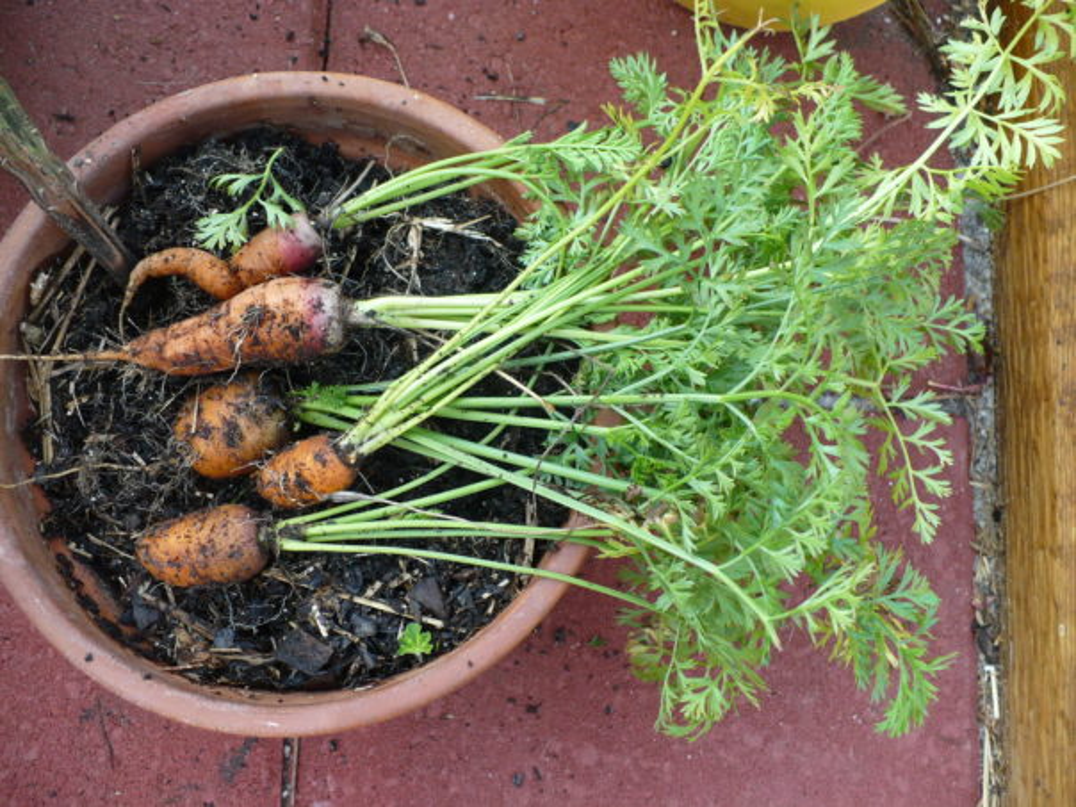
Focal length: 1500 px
Q1. What's the carrot at pixel (244, 332)'s width?
A1. Approximately 3 cm.

Q2. What's the end-to-end length of the carrot at pixel (244, 332)?
A2. Approximately 10 cm.

